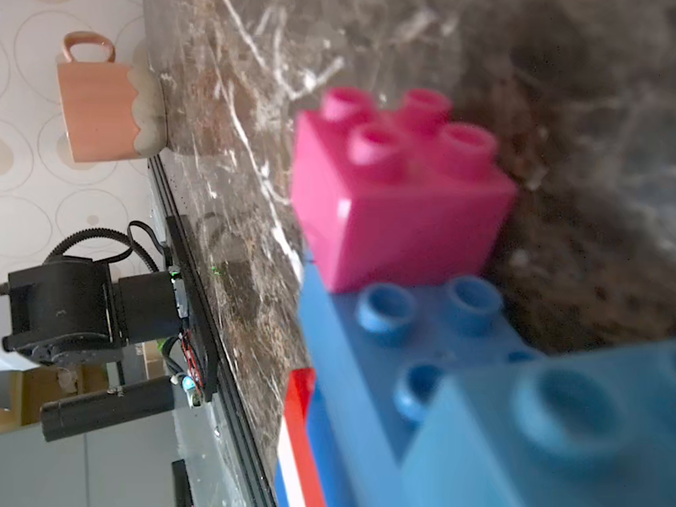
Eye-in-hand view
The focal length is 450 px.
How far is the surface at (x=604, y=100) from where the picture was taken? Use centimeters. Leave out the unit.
7.4
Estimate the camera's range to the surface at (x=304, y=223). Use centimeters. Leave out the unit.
9.0
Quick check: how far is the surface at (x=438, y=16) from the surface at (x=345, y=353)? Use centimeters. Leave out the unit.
7.1
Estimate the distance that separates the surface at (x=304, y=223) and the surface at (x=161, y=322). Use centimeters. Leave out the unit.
36.8
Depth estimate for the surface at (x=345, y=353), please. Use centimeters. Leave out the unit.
7.5
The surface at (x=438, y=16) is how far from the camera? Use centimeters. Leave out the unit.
10.3
